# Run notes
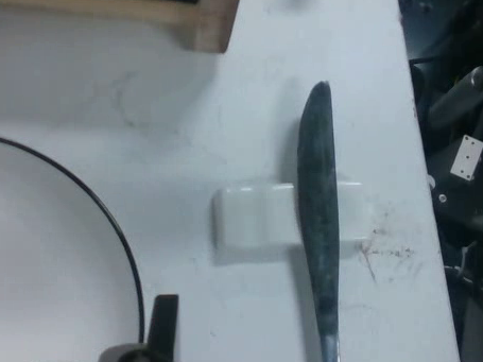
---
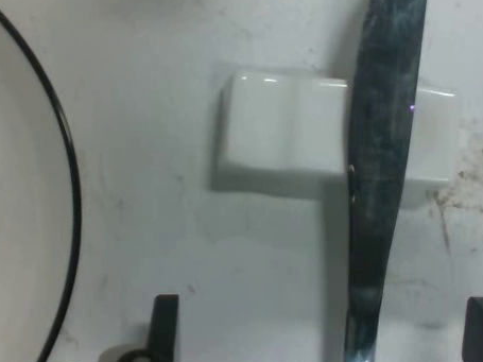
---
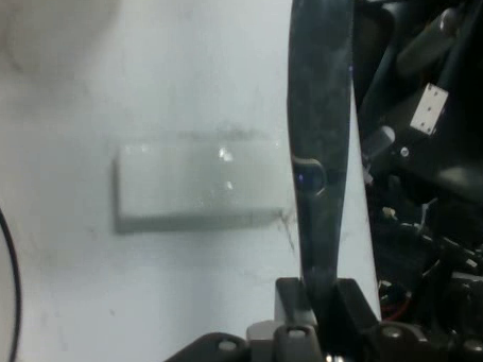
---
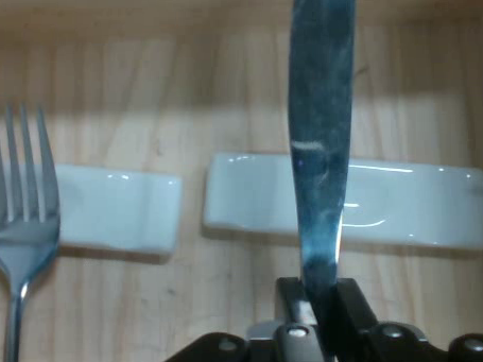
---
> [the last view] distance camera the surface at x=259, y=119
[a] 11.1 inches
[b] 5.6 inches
[a]
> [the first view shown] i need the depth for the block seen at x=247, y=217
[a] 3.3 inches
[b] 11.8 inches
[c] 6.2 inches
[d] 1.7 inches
[b]
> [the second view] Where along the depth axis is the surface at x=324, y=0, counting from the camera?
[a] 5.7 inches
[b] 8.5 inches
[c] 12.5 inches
[b]
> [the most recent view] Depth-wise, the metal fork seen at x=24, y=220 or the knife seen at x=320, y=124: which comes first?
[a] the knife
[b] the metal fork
[a]
